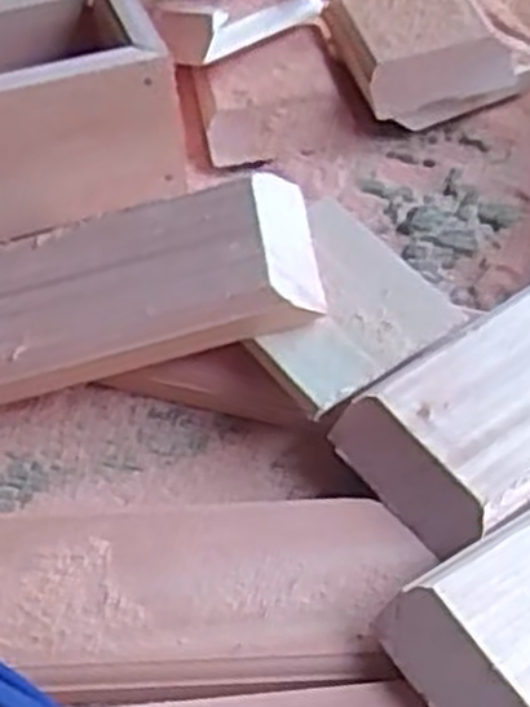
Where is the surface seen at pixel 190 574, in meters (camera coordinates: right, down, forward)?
(-0.040, 0.119, 0.543)

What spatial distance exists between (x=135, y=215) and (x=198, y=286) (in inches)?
3.30

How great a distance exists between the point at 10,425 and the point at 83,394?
49mm

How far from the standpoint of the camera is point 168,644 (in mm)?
518

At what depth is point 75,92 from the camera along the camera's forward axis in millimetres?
694

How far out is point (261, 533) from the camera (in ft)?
1.83

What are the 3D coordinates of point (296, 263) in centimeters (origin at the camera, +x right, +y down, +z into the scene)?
(1.9, -5.2, 62.2)

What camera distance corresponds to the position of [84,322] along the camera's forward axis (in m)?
0.61

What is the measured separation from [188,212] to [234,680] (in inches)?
11.41

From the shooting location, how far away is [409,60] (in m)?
0.78

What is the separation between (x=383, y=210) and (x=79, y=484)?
308 millimetres

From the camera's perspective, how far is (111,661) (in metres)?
0.51

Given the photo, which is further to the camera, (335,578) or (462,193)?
(462,193)

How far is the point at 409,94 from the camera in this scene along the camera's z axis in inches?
30.96

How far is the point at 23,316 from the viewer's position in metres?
0.62

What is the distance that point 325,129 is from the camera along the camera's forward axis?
803mm

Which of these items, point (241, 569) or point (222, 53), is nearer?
point (241, 569)

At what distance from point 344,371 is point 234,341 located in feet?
0.23

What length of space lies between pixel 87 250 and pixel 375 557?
0.863 feet

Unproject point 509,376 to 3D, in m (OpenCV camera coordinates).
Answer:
(0.139, 0.014, 0.581)
